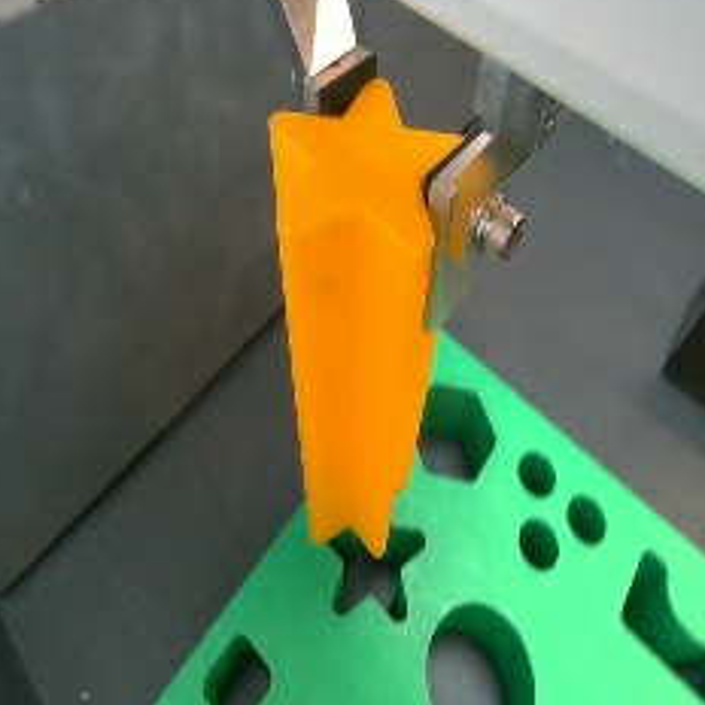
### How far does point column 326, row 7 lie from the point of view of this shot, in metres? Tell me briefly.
Approximately 0.128m.

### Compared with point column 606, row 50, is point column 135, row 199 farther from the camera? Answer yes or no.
Yes

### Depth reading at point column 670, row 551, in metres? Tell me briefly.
I'd estimate 0.255m.

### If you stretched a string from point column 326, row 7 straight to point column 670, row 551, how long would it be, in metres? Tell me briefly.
~0.267m

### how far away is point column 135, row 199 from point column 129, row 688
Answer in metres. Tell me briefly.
Straight line: 0.223m.

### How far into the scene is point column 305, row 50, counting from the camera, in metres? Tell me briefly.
Depth: 0.127m.

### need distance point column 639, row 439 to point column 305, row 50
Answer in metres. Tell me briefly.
Estimated: 0.325m.

